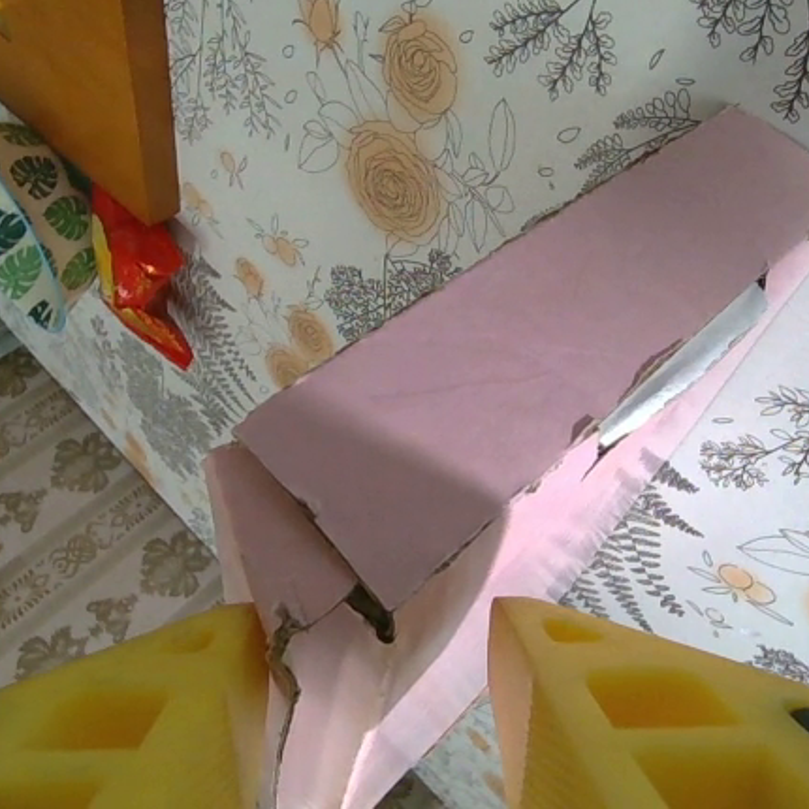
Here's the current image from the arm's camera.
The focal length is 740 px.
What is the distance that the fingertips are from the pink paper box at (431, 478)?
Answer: 2.2 centimeters
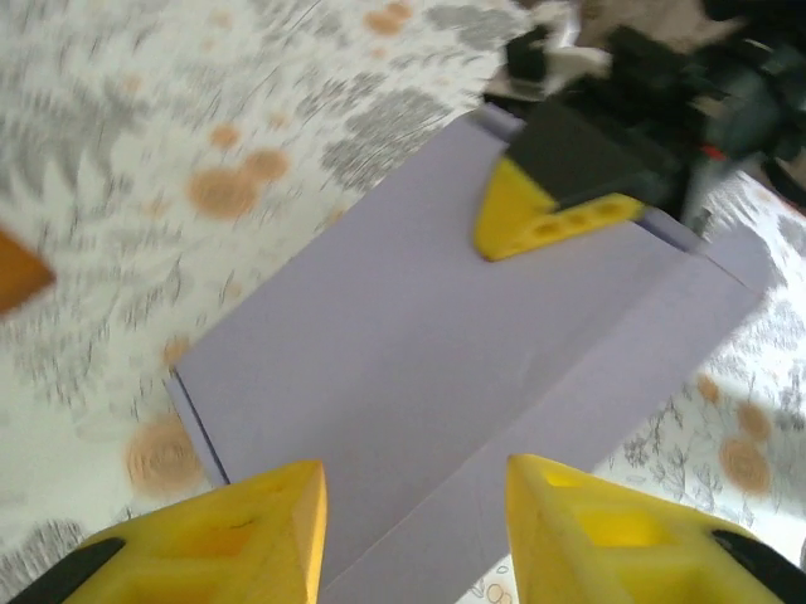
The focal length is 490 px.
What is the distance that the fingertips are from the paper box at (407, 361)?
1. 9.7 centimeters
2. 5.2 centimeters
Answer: 1
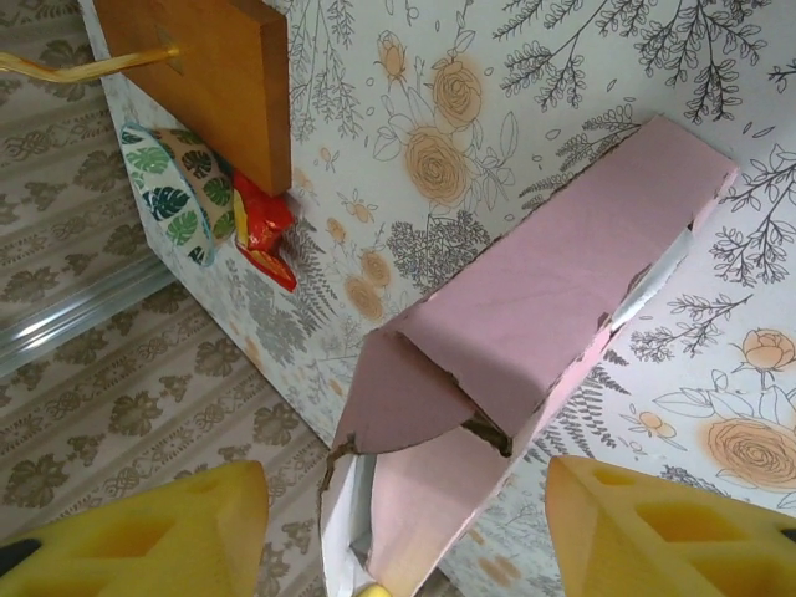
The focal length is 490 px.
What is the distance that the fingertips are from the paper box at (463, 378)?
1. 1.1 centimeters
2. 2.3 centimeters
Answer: 2
